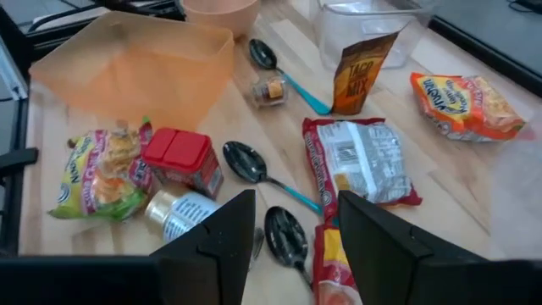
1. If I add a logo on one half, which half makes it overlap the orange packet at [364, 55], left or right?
right
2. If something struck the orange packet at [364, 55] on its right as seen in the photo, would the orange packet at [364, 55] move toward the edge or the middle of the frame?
the middle
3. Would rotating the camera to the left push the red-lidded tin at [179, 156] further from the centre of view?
no
